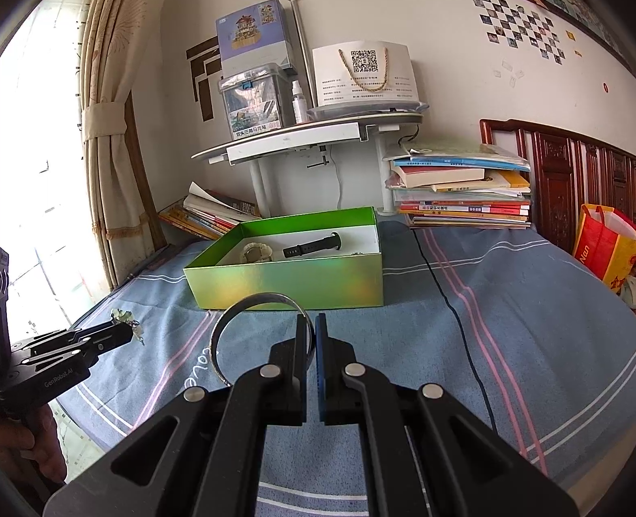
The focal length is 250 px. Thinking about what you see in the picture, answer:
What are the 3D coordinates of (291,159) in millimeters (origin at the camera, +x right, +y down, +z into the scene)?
(-76, -287, 685)

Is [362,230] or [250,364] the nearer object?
[250,364]

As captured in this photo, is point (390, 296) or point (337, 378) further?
point (390, 296)

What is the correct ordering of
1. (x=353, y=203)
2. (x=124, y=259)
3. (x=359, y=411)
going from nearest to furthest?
(x=359, y=411), (x=124, y=259), (x=353, y=203)

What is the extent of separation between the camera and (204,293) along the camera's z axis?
340 mm

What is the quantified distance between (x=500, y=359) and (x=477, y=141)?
65.3 centimetres

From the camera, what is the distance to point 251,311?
0.338m

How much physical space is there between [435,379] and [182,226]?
709 millimetres

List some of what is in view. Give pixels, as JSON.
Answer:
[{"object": "dark wooden headboard", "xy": [559, 177]}, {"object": "thin black cable", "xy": [450, 303]}, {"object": "curtain", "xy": [109, 128]}, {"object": "silver bangle", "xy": [233, 312]}]

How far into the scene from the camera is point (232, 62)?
496 mm

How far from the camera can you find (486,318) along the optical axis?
0.235 metres

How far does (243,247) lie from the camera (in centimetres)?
48.3

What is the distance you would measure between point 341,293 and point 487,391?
20.0 cm

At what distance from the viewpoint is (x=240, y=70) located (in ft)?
1.659

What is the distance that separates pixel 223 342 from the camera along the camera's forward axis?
0.284 m

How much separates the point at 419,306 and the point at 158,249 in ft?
2.201

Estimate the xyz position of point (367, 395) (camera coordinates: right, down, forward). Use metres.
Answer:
(0.014, 0.039, 0.062)

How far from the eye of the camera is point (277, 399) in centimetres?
6.8
